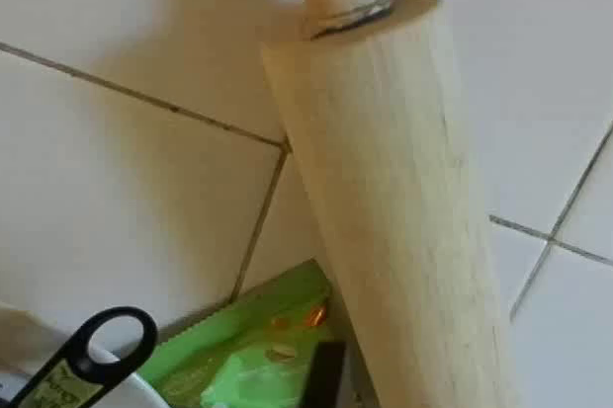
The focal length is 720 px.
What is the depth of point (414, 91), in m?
0.205
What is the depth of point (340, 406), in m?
0.136
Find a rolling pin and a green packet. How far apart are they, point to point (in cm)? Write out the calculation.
Rolling pin: at (363, 79), depth ≈ 20.0 cm
Green packet: at (227, 370), depth ≈ 28.7 cm
Gap in the image plane ≈ 10.9 cm
Depth gap = 28.7 − 20.0 = 8.7 cm
Total distance = √(gap in the image plane² + depth gap²) = √(10.9² + 8.7²) = 13.9 cm
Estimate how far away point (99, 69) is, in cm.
24.6
